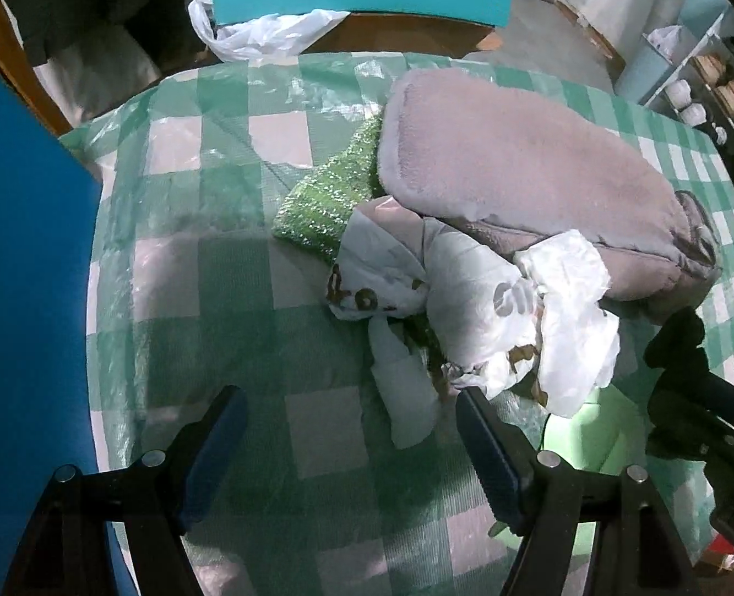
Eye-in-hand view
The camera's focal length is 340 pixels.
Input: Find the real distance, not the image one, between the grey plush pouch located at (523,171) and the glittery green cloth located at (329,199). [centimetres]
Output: 8.3cm
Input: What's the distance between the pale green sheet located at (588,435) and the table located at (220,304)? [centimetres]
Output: 19.1cm
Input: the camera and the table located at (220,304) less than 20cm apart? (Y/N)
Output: Y
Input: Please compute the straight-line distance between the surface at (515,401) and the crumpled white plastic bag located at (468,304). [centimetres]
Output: 7.5cm
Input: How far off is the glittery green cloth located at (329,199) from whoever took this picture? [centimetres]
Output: 13.5cm
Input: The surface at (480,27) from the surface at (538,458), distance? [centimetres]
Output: 46.1cm
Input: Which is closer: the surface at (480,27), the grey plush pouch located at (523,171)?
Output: The grey plush pouch located at (523,171)
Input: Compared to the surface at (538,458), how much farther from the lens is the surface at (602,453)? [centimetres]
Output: 6.6cm
